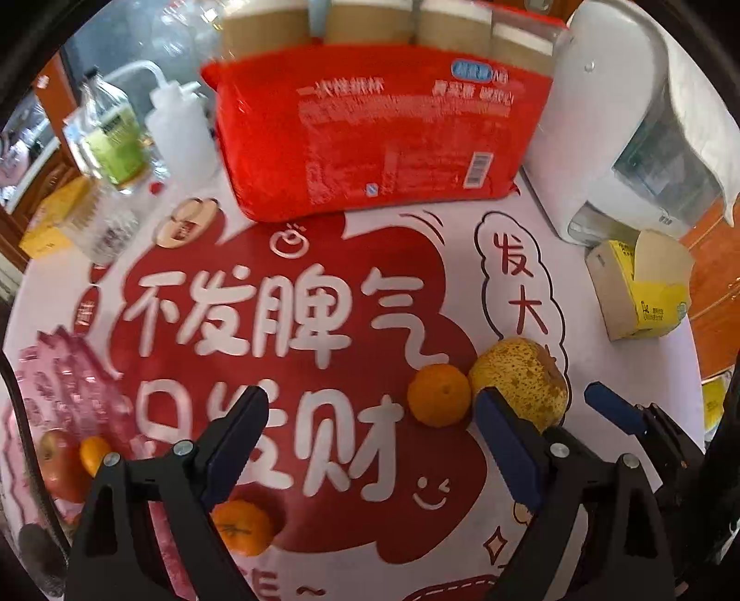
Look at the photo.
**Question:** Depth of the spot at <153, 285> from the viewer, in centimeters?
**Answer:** The spot at <153, 285> sits about 20.9 centimeters away.

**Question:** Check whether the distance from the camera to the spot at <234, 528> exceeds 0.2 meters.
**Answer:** No.

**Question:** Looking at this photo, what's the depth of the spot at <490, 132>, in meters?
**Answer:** Estimated at 0.185 meters.

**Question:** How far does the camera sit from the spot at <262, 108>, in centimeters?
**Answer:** The depth is 13.8 centimeters.

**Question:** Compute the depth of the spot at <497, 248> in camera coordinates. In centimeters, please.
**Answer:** Somewhere near 24.6 centimeters.

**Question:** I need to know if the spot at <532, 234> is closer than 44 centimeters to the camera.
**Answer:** Yes.

